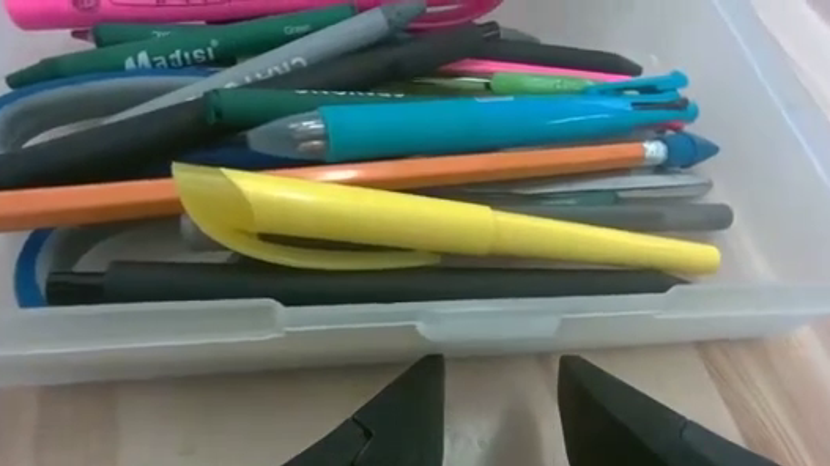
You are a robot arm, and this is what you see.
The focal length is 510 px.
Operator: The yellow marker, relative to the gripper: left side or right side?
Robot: My answer: left.
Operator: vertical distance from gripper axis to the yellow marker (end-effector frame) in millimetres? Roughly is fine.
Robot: Shift 38 mm up to line up.
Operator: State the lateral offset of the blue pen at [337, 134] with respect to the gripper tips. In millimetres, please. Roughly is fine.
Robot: Looks like 35 mm left.
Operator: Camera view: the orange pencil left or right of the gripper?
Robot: Looks like left.
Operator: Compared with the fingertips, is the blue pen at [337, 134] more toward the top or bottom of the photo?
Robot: The blue pen at [337, 134] is closer to the top edge than the fingertips.
